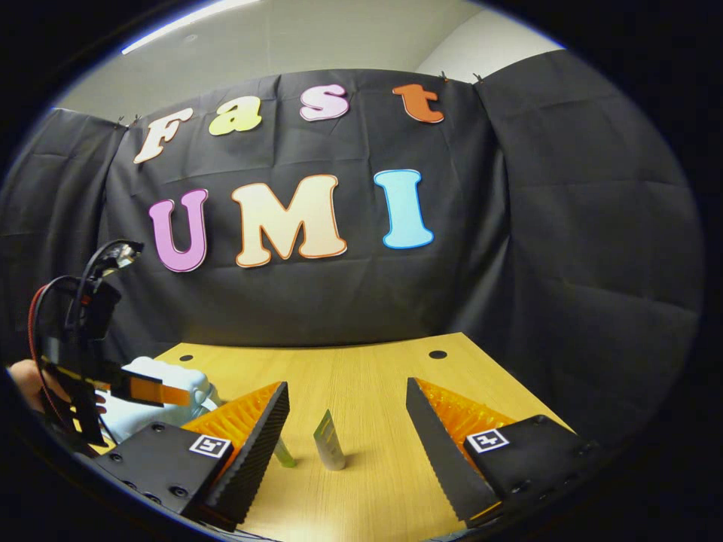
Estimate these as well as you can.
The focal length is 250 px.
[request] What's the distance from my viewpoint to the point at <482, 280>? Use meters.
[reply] 0.825 m
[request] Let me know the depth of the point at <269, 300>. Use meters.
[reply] 0.752 m
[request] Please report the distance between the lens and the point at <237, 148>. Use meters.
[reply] 0.682 m
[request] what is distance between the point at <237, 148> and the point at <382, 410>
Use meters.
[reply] 1.008 m
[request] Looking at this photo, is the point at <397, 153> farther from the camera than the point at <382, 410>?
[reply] yes
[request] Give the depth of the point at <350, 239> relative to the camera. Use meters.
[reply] 0.761 m
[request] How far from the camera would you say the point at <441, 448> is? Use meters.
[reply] 0.076 m
